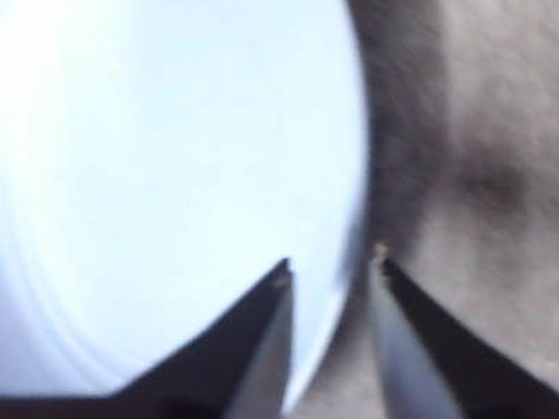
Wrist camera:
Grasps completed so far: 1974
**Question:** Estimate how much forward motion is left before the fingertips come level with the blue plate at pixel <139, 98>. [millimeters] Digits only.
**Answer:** 100

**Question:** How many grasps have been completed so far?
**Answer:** So far, 1974 grasps have been completed.

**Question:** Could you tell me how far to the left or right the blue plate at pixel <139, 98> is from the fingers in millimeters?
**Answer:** left by 65

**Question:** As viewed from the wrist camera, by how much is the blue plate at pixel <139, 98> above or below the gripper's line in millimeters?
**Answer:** up by 12

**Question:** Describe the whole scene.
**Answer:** A pale, round plate-like object fills much of the left side of this blurry close-up. It rests on a mottled grey-brown surface that looks like fabric. The dark tips of a gripper reach in from the bottom.

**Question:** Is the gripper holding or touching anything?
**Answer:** The gripper's dark jaws are at the rim of the pale round plate, but it isn't clear whether they are gripping it.

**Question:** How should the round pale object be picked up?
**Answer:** Gently, by its rim.

